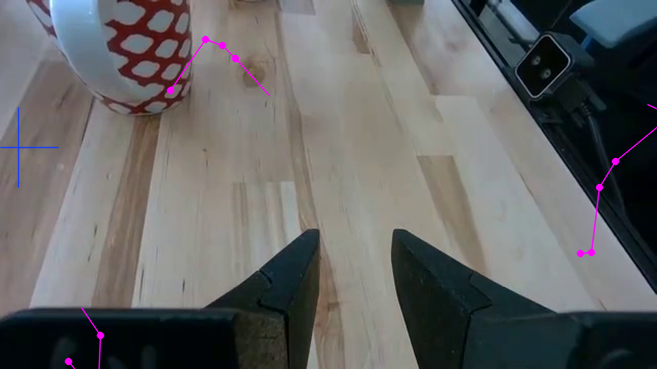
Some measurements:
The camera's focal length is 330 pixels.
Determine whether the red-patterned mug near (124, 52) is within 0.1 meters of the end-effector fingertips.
no
